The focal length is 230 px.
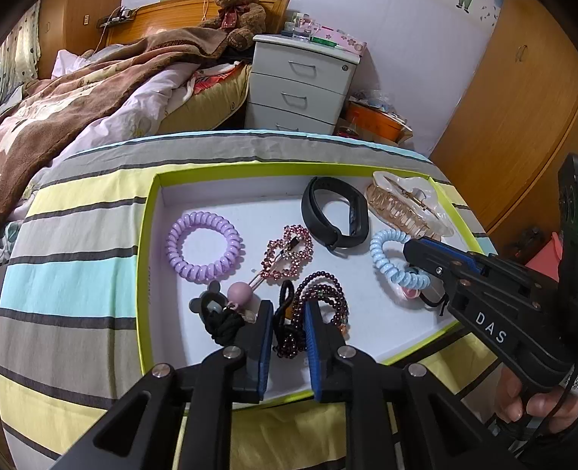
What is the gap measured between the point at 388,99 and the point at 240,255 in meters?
1.27

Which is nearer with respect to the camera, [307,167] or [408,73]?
[307,167]

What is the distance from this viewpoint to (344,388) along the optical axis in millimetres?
62

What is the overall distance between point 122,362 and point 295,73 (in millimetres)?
939

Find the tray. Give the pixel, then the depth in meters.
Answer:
(147, 251), 0.116 meters

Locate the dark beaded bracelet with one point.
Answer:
(322, 293)

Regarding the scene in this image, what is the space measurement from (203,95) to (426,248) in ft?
2.54

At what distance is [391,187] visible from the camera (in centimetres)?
18.4

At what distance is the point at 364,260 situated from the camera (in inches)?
6.80

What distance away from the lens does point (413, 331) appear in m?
0.14

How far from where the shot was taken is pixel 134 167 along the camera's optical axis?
188mm

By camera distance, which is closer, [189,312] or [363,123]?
[189,312]

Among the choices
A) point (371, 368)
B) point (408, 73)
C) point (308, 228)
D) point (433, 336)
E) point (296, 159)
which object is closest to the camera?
point (371, 368)

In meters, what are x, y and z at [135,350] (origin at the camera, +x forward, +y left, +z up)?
(0.101, 0.088, -0.065)

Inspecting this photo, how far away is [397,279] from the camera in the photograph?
136mm

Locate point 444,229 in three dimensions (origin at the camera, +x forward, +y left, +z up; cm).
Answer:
(16.3, -12.9, 0.6)

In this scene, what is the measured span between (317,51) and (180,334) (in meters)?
0.90

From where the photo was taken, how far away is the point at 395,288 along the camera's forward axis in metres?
0.16

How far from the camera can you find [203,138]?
23.3 centimetres
